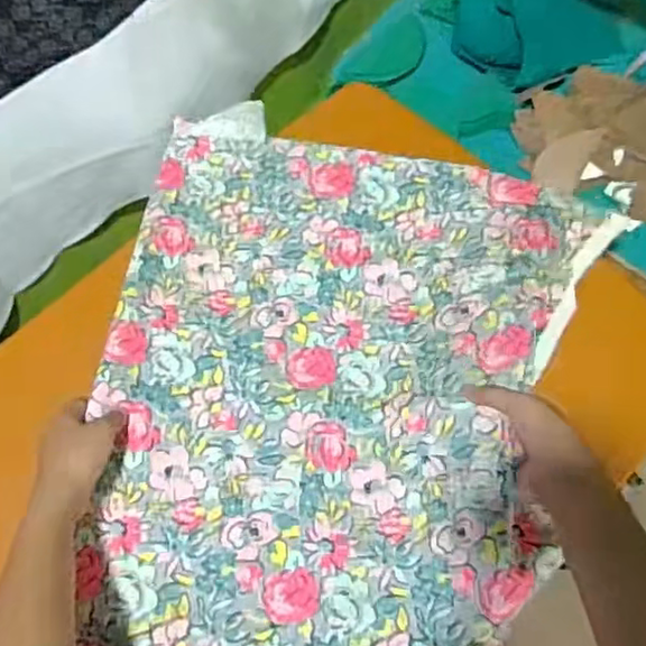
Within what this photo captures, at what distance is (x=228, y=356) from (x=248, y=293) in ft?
0.216

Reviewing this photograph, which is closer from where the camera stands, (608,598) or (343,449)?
(608,598)

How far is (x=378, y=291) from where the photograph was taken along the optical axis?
688 mm

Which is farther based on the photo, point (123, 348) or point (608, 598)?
point (123, 348)

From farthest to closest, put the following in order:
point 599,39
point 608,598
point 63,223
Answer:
1. point 599,39
2. point 63,223
3. point 608,598

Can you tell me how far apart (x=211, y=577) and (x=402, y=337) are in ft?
0.879

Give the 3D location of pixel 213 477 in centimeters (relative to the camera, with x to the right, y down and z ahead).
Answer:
(-9.5, 13.4, 61.3)

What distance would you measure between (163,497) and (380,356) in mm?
229

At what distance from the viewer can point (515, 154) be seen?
0.837m

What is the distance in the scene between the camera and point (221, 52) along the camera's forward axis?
79.0cm

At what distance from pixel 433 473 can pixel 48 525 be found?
0.300 meters

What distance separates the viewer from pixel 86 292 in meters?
0.849

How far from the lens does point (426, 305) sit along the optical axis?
672 millimetres

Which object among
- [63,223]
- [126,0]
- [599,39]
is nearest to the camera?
[126,0]

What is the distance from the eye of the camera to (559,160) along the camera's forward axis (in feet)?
2.705

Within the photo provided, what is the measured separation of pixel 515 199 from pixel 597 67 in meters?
0.280

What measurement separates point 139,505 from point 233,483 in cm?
8.1

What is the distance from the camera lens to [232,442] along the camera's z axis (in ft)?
2.052

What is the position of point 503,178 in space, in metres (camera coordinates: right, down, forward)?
(0.172, -0.138, 0.712)

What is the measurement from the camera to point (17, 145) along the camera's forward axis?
0.651 metres

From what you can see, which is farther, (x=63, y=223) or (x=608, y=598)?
(x=63, y=223)

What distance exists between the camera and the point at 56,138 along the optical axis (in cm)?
67.5

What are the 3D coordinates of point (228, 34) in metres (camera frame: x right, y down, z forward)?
(-0.103, -0.307, 0.781)
